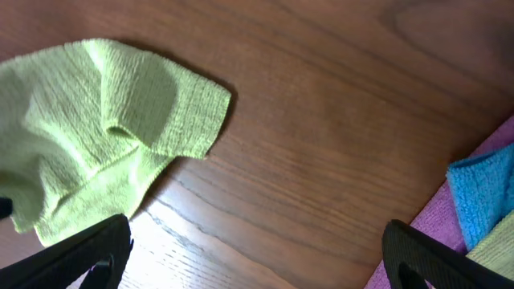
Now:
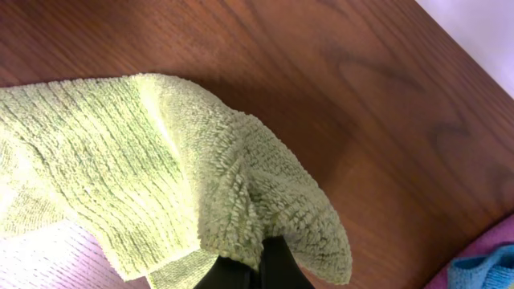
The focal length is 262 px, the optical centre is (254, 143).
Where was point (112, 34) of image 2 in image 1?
[39, 27]
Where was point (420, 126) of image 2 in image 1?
[368, 10]
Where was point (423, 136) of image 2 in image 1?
[376, 22]
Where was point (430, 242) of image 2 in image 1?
[422, 148]
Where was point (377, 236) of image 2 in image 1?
[344, 154]
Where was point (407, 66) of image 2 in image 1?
out of view
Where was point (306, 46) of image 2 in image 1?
out of view
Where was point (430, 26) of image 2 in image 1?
out of view
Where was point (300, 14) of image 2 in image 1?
out of view
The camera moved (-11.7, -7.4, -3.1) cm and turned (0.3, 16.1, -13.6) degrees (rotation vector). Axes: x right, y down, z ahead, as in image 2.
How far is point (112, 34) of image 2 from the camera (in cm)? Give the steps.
Same point in image 1: (39, 27)
Lens distortion: small
With the camera's turn undone = (39, 27) rotated by (-0.3, -16.1, 13.6) degrees = (-73, -83)
Parallax in x = -73 − 112 = -185 px
Pixels from centre = -73 − 254 = -327 px
Depth = (focal length × move right − pixels from centre × move ahead) / parallax = (262 × (-11.7) − (-327) × (-3.1)) / (-185) = (-3065.4 − 1013.7) / (-185) = -4079.1 / (-185) = 22.0 cm
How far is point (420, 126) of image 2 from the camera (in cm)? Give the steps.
Same point in image 1: (368, 10)
Lens distortion: small
With the camera's turn undone = (368, 10) rotated by (-0.3, -16.1, 13.6) degrees = (313, 43)
Parallax in x = 313 − 420 = -107 px
Pixels from centre = 313 − 254 = 59 px
Depth = (focal length × move right − pixels from centre × move ahead) / parallax = (262 × (-11.7) − 59 × (-3.1)) / (-107) = (-3065.4 − (-182.9)) / (-107) = -2882.5 / (-107) = 26.9 cm
